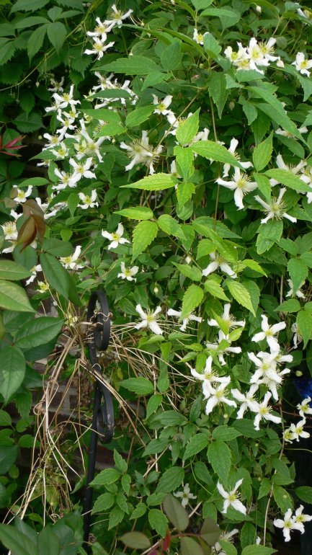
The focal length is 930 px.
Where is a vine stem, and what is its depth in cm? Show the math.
Location: (272, 486)
Opposite edges: (263, 543), (280, 402)
Size in pixels = sqrt((280 - 263)**2 + (543 - 402)**2) = 142 px
Real size ~ 22.5 cm
Depth = focal length * real size / size in pixels = 930 * 22.5 / 142 = 147.4 cm
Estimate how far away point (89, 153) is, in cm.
156.2
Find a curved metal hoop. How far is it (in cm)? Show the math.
Location: (101, 393)
Opposite edges: (86, 546), (101, 291)
Size in pixels = sqrt((101 - 86)**2 + (546 - 291)**2) = 255 px
Real size ~ 36.7 cm
Depth = focal length * real size / size in pixels = 930 * 36.7 / 255 = 133.8 cm
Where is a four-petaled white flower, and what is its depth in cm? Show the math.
Location: (238, 186)
Opposite edges: (234, 169), (243, 207)
Size in pixels = sqrt((243 - 234)**2 + (207 - 169)**2) = 39 px
Real size ~ 5.9 cm
Depth = focal length * real size / size in pixels = 930 * 5.9 / 39 = 140.7 cm
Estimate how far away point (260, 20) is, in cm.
155.6
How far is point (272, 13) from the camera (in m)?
1.549
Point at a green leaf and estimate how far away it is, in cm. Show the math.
Location: (131, 65)
Opposite edges: (96, 68), (157, 65)
Size in pixels = sqrt((157 - 96)**2 + (68 - 65)**2) = 61 px
Real size ~ 9.0 cm
Depth = focal length * real size / size in pixels = 930 * 9.0 / 61 = 137.2 cm
